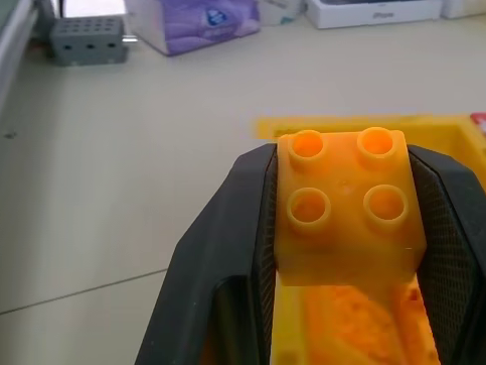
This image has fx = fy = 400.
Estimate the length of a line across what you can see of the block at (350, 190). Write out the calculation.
Actual size ≈ 3.4 cm
Edges: (350, 132), (350, 283)
Size in the image = 283 - 132 = 151 px
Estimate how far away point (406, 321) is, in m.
0.178
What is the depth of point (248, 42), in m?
0.459
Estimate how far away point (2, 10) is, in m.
0.318
